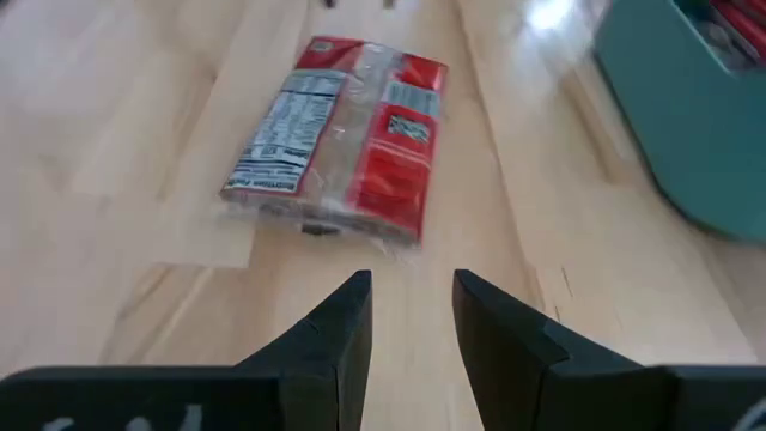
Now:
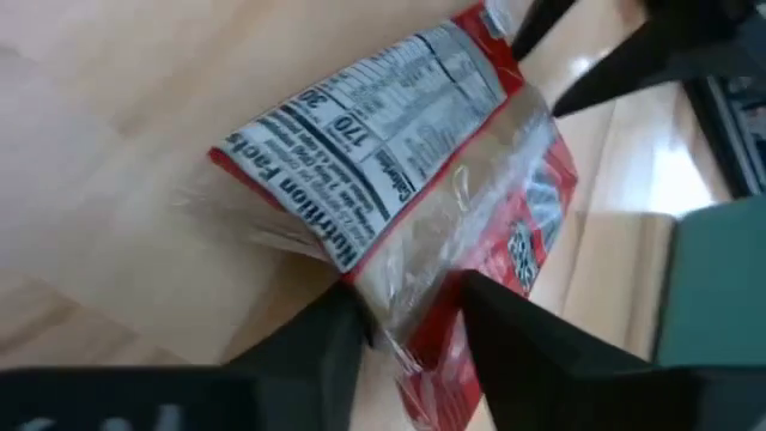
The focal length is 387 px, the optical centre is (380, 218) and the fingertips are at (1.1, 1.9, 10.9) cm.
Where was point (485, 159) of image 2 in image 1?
[348, 110]
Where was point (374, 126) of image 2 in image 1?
[278, 142]
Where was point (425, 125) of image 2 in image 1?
[303, 124]
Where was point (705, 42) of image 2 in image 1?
out of view
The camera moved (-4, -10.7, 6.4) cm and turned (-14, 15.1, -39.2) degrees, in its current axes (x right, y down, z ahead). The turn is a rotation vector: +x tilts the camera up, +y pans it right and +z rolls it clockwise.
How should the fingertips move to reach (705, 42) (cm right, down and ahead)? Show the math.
Match in image 1: out of view, so can't triangulate
Depth by eye: about 13.8 cm
Right of the camera: about 11.7 cm
Down from the camera: about -6.4 cm
From the fingertips = (right, down, depth) - fingertips = (11.7, -6.4, 13.8) - (1.1, 1.9, 10.9) = (10.6, -8.3, 2.9) cm
Between the fingers? no
